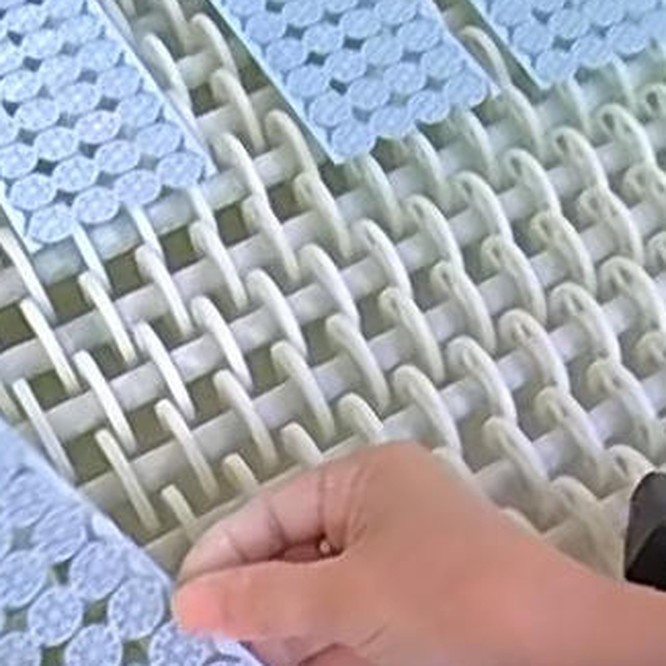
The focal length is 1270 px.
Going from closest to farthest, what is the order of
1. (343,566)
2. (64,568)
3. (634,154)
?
(343,566)
(64,568)
(634,154)

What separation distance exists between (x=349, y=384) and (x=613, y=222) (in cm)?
12.8

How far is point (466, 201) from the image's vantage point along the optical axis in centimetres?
52.9

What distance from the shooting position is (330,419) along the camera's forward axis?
0.470 metres

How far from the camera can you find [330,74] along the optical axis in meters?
0.553

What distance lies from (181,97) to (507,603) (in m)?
0.309

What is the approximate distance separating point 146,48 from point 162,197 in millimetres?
85

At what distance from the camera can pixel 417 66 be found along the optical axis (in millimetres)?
552

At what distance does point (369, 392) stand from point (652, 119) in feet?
0.607

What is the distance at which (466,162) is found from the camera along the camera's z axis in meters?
0.547

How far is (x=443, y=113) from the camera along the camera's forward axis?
540 millimetres

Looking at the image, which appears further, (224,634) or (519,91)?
(519,91)

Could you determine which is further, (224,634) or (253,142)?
(253,142)

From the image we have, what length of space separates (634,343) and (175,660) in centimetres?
22.7

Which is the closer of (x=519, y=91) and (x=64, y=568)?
(x=64, y=568)

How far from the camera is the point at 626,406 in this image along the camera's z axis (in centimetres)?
46.3

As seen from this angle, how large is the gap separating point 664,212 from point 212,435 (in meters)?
0.207

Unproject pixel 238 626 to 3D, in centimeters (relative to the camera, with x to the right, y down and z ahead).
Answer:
(-2.7, 8.3, 35.9)

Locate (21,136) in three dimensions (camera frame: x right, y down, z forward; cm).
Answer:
(-12.5, -7.9, 54.2)

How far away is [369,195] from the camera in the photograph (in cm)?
53.5

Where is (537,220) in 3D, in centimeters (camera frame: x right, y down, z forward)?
(8.4, -4.6, 51.8)

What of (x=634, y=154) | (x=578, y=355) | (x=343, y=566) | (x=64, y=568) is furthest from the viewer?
(x=634, y=154)

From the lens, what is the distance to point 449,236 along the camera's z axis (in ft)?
1.651
